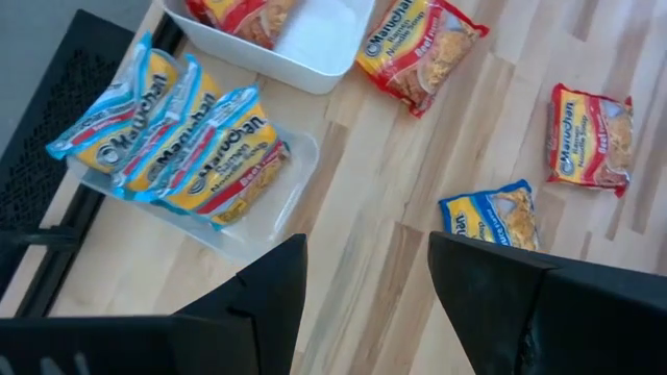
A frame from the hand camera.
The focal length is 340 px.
Along the viewing direction, how far away is the spot at (479, 100)?
44.9 centimetres
In terms of distance from the camera, does the spot at (394, 128) exceed the spot at (47, 33)?
No
Where along the depth axis is the spot at (402, 336), counting from the camera?
40.5 centimetres
i need the depth for the spot at (337, 331)
39.4 centimetres
What's the 3D distance the spot at (47, 33) to the spot at (394, 128)?
130.1 centimetres
Find the distance between the spot at (444, 208) and the camera.
41.6 centimetres
distance camera the spot at (541, 94)
46.4 centimetres
